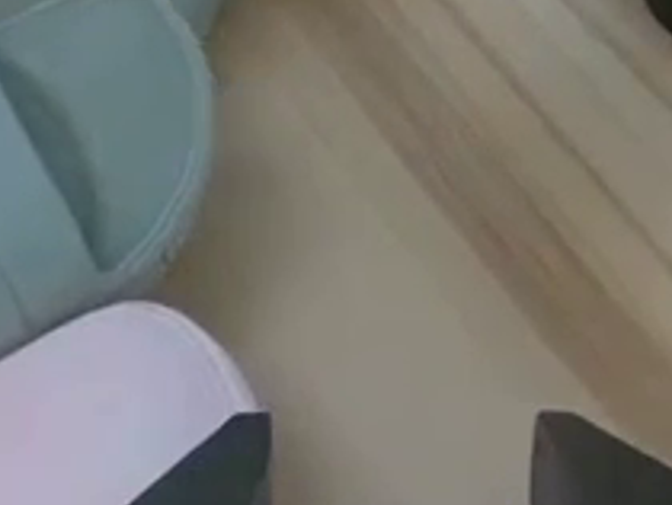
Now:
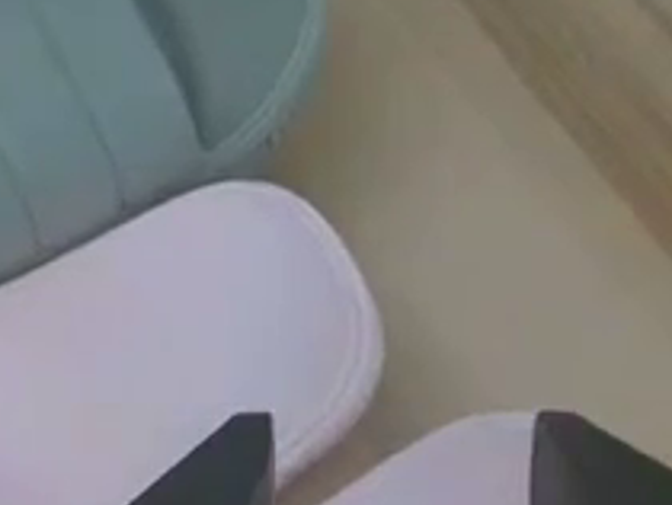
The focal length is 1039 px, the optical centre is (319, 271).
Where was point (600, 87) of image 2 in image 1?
[482, 177]
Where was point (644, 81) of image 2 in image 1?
[523, 170]
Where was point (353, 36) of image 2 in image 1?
[254, 132]
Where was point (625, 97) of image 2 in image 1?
[505, 186]
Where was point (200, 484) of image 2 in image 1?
on the gripper
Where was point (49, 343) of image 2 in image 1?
out of view
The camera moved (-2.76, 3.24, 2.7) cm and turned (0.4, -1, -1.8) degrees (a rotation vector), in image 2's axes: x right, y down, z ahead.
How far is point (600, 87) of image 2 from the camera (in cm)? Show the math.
In image 1: (482, 177)
Lens distortion: small
Without the rotation = (482, 177) rotated by (-0.4, 1, 1.8) degrees = (503, 190)
Parallax in y = 190 - 87 = 103 px
Pixels from centre = 190 - 271 = -81 px
Depth = (focal length · move down - pixels from centre · move ahead) / parallax = (1039 · 3.24 - (-81) · 2.7) / 103 = (3366.36 - (-218.7)) / 103 = 3585.06 / 103 = 34.8 cm
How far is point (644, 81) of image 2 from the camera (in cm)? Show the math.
In image 1: (523, 170)
Lens distortion: small
Without the rotation = (523, 170) rotated by (-0.4, 1, 1.8) degrees = (545, 184)
Parallax in y = 184 - 81 = 103 px
Pixels from centre = 184 - 271 = -87 px
Depth = (focal length · move down - pixels from centre · move ahead) / parallax = (1039 · 3.24 - (-87) · 2.7) / 103 = (3366.36 - (-234.9)) / 103 = 3601.26 / 103 = 35.0 cm
